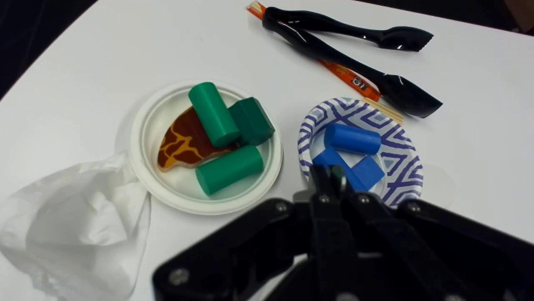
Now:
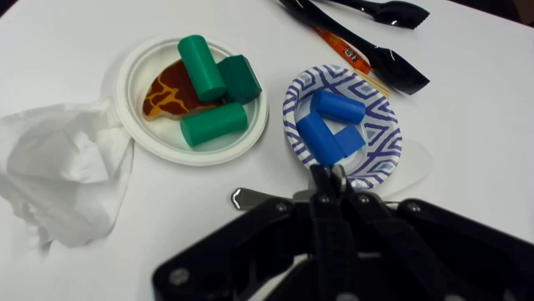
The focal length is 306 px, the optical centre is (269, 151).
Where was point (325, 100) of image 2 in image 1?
[338, 133]
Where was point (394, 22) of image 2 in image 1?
[399, 47]
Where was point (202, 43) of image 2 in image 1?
[212, 89]
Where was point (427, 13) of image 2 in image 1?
[431, 35]
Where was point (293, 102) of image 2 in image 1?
[308, 139]
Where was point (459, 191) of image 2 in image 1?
[487, 214]
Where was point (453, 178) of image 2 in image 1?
[480, 201]
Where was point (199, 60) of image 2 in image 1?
[210, 107]
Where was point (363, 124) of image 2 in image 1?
[380, 154]
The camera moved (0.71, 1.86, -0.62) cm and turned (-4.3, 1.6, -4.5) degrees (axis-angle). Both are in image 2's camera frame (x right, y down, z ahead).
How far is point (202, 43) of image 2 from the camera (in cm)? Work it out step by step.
In image 1: (212, 89)
Lens distortion: small
With the camera's turn undone = (212, 89) rotated by (4.3, -1.6, 4.5) degrees = (208, 60)
Disparity in y = 60 - 43 = 17 px
Pixels from centre = 60 - 151 = -91 px
Depth = (focal length · move down - pixels from centre · move ahead) / disparity = (306 · 1.86 - (-91) · (-0.62)) / 17 = (569.16 - 56.42) / 17 = 512.74 / 17 = 30.2 cm
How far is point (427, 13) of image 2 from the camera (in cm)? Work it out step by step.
In image 1: (431, 35)
Lens distortion: small
With the camera's turn undone = (431, 35) rotated by (4.3, -1.6, 4.5) degrees = (434, 23)
Disparity in y = 23 - 13 = 10 px
Pixels from centre = 23 - 151 = -128 px
Depth = (focal length · move down - pixels from centre · move ahead) / disparity = (306 · 1.86 - (-128) · (-0.62)) / 10 = (569.16 - 79.36) / 10 = 489.8 / 10 = 49.0 cm
